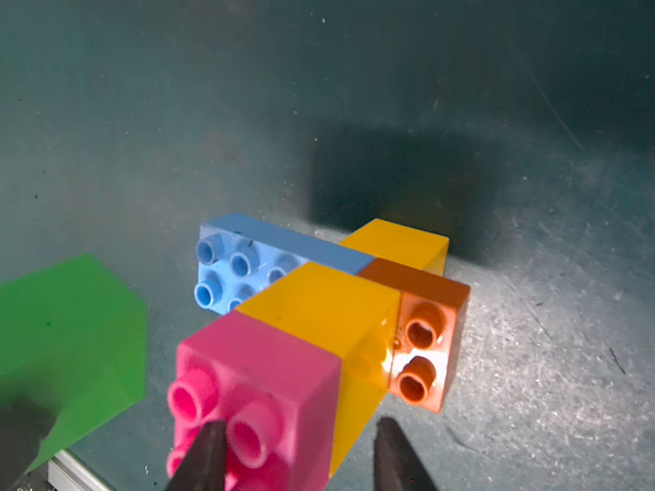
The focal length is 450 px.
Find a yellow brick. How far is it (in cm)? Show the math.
Position in the image: (388, 240)
Edges: (356, 231), (446, 257)
Apparent size = sqrt((446 - 356)^2 + (257 - 231)^2) = 94 px
True size ≈ 3.3 cm
Distance from the camera = focal length * true size / apparent size = 450 * 3.3 / 94 = 15.8 cm
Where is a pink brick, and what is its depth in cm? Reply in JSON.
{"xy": [262, 381], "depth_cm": 8.9}
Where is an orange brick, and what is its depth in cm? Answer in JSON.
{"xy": [433, 296], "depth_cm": 12.7}
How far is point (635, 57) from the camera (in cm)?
14.5
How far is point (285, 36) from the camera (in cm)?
20.4
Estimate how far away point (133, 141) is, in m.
0.26
